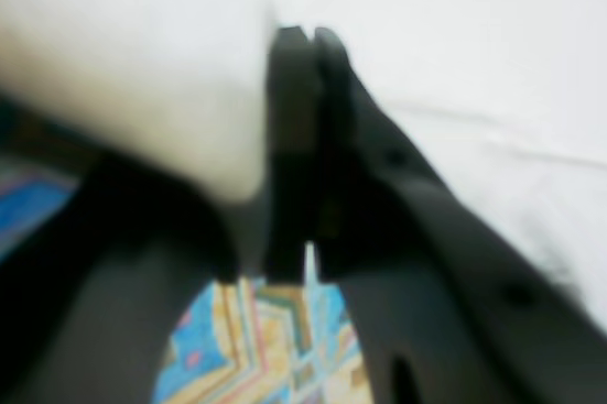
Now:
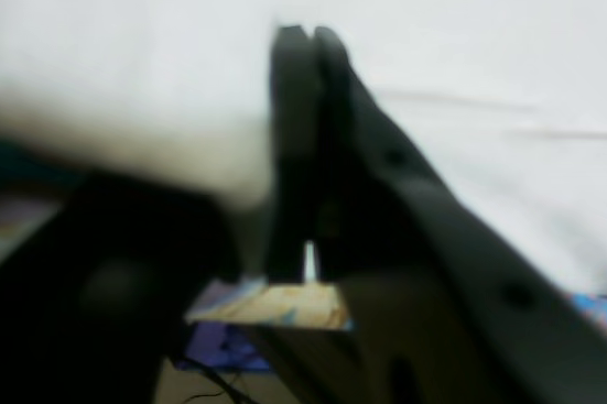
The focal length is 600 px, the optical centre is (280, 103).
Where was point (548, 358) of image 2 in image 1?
on the gripper
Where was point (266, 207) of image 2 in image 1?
moved
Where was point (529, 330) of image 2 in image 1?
on the gripper
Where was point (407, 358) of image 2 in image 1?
on the gripper
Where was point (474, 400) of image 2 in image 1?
on the gripper
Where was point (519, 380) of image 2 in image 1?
on the gripper
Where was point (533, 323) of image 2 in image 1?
on the gripper
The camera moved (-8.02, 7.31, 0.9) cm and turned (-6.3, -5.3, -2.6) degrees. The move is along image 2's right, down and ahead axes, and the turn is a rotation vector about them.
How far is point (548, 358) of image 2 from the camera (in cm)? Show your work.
In image 1: it moves with the camera, so can't triangulate
Depth ≈ 5.7 cm
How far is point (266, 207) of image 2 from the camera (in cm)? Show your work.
In image 1: it moved, so can't triangulate
Depth ≈ 9.7 cm
